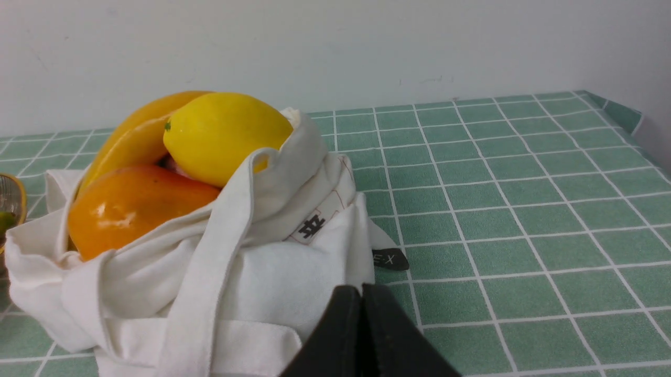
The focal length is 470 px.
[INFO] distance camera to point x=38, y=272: 24 cm
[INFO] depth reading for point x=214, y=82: 54 cm
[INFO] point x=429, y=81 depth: 55 cm
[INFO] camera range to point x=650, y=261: 33 cm
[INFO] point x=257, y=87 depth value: 55 cm
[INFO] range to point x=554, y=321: 10 cm
